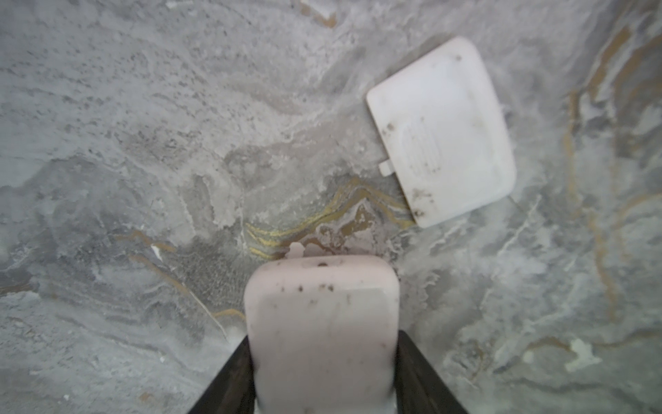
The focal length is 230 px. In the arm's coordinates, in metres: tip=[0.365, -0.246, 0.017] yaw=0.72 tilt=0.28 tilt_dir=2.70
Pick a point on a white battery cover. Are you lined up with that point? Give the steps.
White battery cover: at (440, 132)
Spot straight below the gripper: (321, 348)
Error right in the picture ≈ 0.039 m
Error up in the picture ≈ 0.078 m
Picture right, in the arm's axes = (cos(yaw), sin(yaw)) = (cos(0.72), sin(0.72)) = (0.752, 0.659)
Picture up, in the arm's axes = (-sin(yaw), cos(yaw)) = (-0.659, 0.752)
Move = error right × picture right + error up × picture up = 0.039 × (0.752, 0.659) + 0.078 × (-0.659, 0.752) = (-0.022, 0.084) m
New position = tip + move = (0.365, -0.246) + (-0.022, 0.084) = (0.343, -0.162) m
Length of the move = √((-0.022)² + 0.084²) = 0.087 m
Lined up (within 0.02 m)? 0.087 ≥ 0.02, so no
